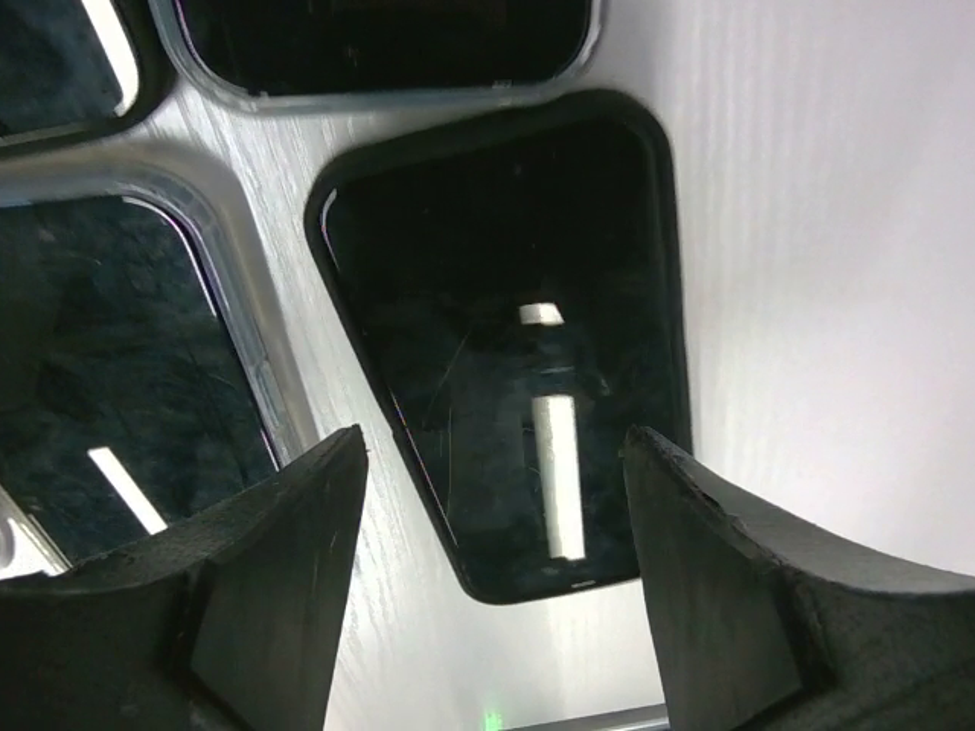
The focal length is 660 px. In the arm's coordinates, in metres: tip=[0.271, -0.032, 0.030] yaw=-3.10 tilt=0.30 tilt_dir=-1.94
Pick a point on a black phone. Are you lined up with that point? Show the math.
Black phone: pixel (514, 352)
Where the gripper would land: (485, 393)
Error right in the picture ≈ 0.007 m
Error up in the picture ≈ 0.013 m
Picture right, in the arm's axes = (cos(yaw), sin(yaw)) = (cos(-3.10), sin(-3.10)) = (-0.999, -0.042)
Picture up, in the arm's axes = (-sin(yaw), cos(yaw)) = (0.042, -0.999)
Move = error right · picture right + error up · picture up = 0.007 · (-0.999, -0.042) + 0.013 · (0.042, -0.999) = (-0.006, -0.013) m
Goal = tip + move = (0.271, -0.032) + (-0.006, -0.013) = (0.265, -0.045) m
Length of the move = √((-0.006)² + (-0.013)²) = 0.014 m
Lined up (within 0.02 m)? 0.014 < 0.02, so yes
